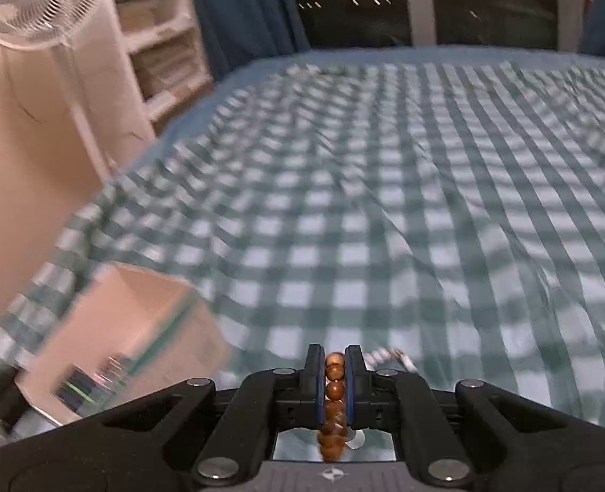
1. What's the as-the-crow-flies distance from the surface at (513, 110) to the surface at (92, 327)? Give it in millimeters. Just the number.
839
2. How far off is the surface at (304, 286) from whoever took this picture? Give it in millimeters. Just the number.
426
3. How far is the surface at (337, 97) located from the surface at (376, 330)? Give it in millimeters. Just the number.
687
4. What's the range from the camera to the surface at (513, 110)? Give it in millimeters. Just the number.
721
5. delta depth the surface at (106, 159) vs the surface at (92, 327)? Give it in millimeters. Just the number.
806
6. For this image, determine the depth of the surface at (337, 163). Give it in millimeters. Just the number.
620
